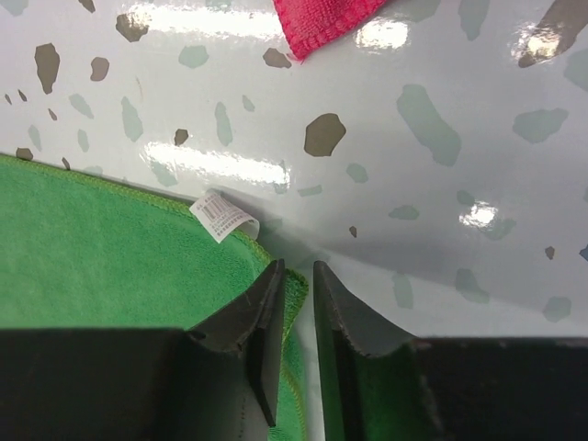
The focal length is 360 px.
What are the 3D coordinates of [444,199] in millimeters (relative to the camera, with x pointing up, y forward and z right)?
(10, 135, 54)

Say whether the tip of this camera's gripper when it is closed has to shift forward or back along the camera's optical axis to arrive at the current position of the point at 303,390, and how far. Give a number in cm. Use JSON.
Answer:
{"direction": "forward", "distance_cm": 6.0}

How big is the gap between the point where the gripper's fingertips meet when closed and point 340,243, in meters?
0.02

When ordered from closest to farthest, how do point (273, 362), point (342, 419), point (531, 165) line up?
point (342, 419), point (273, 362), point (531, 165)

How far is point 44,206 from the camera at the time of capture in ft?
0.71

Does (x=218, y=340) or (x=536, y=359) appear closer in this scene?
(x=536, y=359)

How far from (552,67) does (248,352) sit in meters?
0.12

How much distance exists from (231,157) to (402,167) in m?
0.07

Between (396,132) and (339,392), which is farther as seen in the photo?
(396,132)

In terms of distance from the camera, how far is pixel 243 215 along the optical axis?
6.51 inches

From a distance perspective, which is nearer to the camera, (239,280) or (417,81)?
(417,81)

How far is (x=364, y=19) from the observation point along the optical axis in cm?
11.8

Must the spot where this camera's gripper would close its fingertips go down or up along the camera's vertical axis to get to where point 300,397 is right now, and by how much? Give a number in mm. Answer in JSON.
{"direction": "down", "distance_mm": 82}

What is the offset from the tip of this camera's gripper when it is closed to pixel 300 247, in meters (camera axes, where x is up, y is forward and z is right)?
(0.008, 0.017, 0.001)

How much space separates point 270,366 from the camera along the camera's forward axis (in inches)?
3.24

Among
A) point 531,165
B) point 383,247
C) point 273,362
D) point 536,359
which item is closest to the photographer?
point 536,359

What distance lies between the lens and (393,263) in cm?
15.4

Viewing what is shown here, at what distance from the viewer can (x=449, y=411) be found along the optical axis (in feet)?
0.10

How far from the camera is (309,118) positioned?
5.48 inches

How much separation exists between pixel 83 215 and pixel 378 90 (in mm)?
178

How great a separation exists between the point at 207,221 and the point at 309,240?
0.154 ft

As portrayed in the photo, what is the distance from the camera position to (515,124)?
0.12 meters

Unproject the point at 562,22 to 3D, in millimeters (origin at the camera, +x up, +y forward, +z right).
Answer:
(58, 102, 75)

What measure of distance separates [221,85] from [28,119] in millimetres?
123

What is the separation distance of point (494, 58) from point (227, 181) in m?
0.11

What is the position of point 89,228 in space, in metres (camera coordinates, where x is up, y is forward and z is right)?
(-0.001, 0.209, -0.124)

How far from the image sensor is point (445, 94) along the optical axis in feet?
0.39
